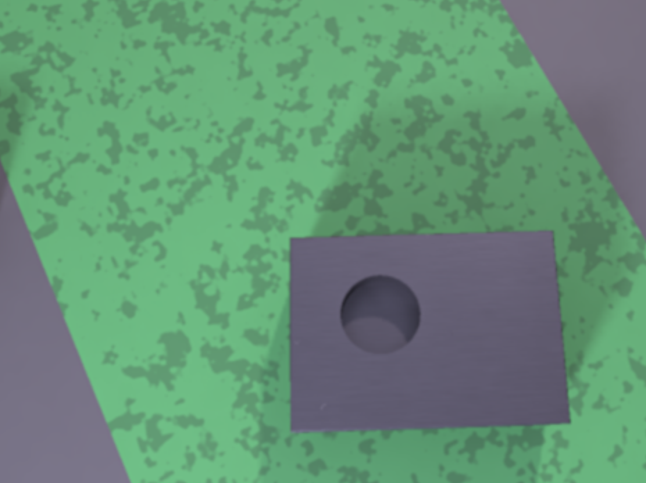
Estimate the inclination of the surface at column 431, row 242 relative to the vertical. 89 deg
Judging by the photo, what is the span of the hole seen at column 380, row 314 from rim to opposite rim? 0.03 metres
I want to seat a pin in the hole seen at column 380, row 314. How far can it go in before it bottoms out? 0.01 metres
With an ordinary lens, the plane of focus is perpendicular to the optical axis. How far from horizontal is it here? 16 deg
